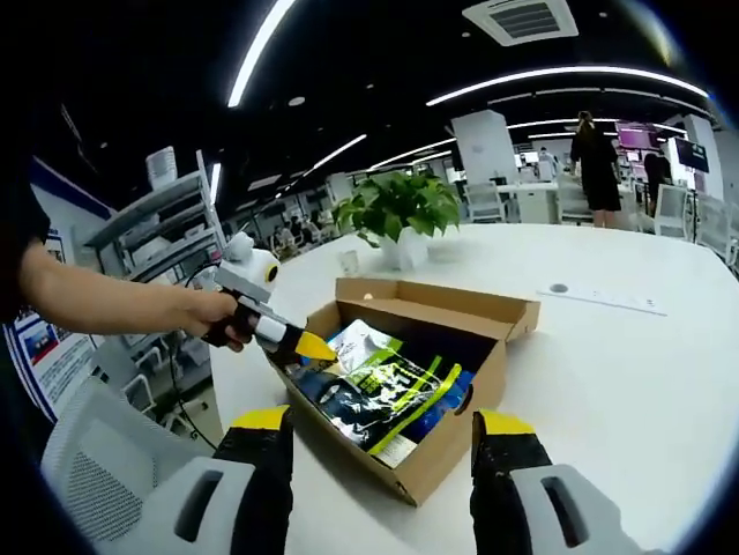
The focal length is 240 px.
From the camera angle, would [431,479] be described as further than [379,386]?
No

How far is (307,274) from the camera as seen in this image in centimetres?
107.4

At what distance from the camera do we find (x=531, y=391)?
23.2 cm

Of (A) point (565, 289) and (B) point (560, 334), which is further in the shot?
(A) point (565, 289)

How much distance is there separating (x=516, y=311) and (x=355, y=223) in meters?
0.50

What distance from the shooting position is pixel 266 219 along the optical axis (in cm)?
541.4

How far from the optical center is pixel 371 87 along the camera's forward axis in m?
2.47

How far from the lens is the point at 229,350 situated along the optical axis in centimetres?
56.7

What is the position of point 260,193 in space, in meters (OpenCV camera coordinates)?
(-3.029, -2.609, 5.207)

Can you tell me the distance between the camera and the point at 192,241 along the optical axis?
1.62 meters

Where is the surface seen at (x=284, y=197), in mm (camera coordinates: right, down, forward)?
(-2404, -2505, 5401)

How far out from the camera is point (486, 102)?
357.5cm

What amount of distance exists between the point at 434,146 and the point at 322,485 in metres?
6.35

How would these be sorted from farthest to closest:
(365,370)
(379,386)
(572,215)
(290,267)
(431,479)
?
(572,215), (290,267), (365,370), (379,386), (431,479)

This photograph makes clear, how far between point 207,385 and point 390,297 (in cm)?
231.1

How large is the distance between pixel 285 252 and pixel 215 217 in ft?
11.68

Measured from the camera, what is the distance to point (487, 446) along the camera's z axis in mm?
70

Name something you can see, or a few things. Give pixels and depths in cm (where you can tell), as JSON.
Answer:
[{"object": "open cardboard shoe box", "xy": [453, 445], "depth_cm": 16.7}, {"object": "small round disc", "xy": [559, 288], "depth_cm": 39.8}, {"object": "potted plant", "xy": [398, 214], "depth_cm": 63.0}, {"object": "person", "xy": [597, 156]}, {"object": "mesh chair", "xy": [92, 474]}, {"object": "white table", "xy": [624, 370]}]
